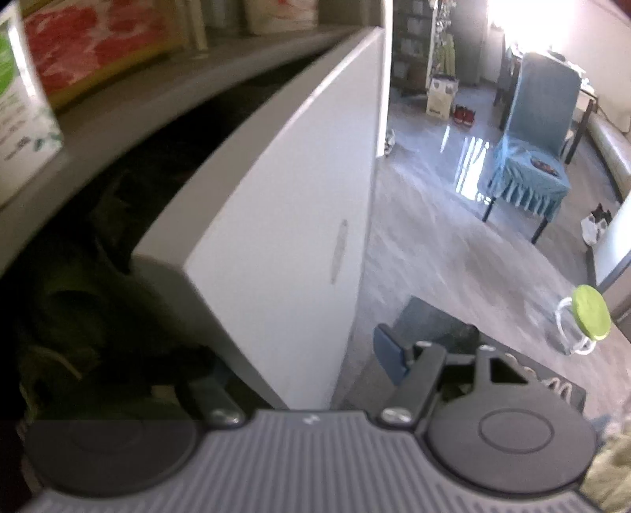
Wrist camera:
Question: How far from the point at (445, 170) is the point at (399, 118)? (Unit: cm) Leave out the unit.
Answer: 78

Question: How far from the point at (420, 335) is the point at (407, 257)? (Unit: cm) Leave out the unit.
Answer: 39

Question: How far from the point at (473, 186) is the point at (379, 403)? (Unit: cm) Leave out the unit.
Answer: 142

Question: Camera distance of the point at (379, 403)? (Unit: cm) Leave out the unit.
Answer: 86

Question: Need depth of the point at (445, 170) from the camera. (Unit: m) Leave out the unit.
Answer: 1.70

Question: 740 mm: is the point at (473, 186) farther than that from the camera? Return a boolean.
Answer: true

